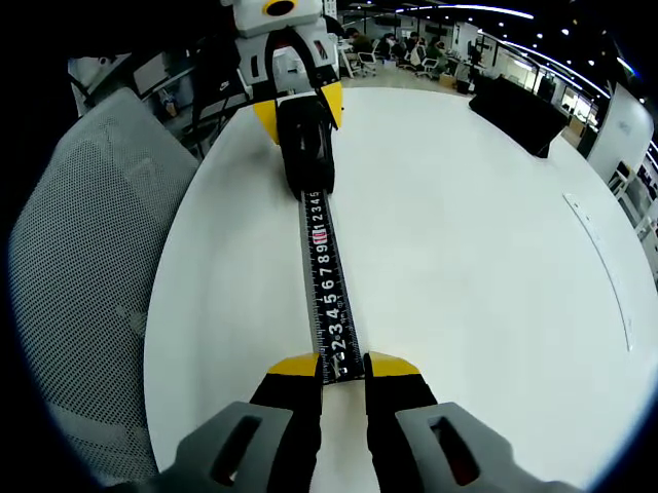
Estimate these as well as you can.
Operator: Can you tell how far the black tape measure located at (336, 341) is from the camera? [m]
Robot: approx. 0.117 m
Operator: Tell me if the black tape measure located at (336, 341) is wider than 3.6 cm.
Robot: no
